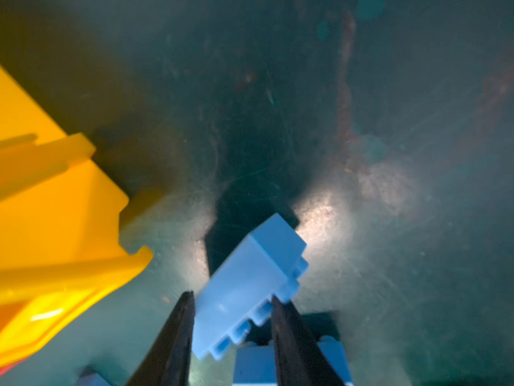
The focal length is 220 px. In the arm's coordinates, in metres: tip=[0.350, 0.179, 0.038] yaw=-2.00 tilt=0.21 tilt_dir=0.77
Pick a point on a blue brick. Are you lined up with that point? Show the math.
Blue brick: pixel (250, 283)
Going straight down, the gripper lands at: (223, 298)
Error right in the picture ≈ 0.012 m
Error up in the picture ≈ 0.011 m
Picture right, in the arm's axes = (cos(yaw), sin(yaw)) = (cos(-2.00), sin(-2.00)) = (-0.416, -0.909)
Picture up, in the arm's axes = (-sin(yaw), cos(yaw)) = (0.909, -0.416)
Move = error right × picture right + error up × picture up = 0.012 × (-0.416, -0.909) + 0.011 × (0.909, -0.416) = (0.005, -0.015) m
Goal = tip + move = (0.350, 0.179) + (0.005, -0.015) = (0.355, 0.164) m
Distance to move = √(0.005² + (-0.015)²) = 0.016 m
Lined up (within 0.02 m)? 0.016 < 0.02, so yes
